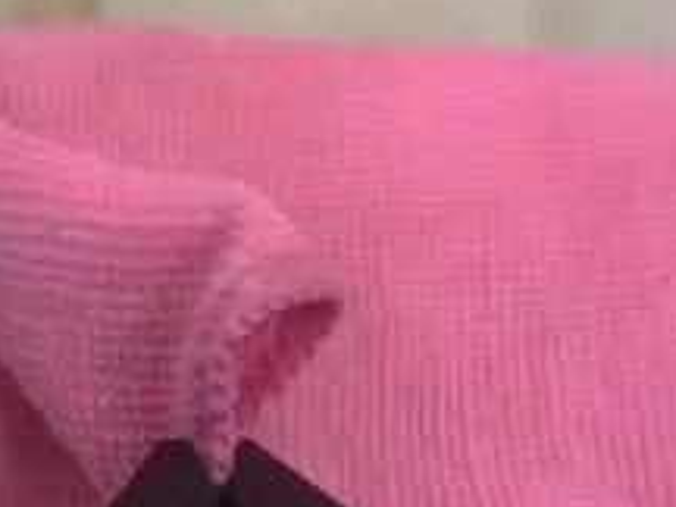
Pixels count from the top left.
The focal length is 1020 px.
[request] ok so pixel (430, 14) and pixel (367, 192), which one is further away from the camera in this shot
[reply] pixel (430, 14)
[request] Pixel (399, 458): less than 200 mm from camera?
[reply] Yes
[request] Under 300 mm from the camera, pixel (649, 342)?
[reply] Yes
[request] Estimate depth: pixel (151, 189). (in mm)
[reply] 115
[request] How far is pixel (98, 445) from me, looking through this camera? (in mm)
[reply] 111
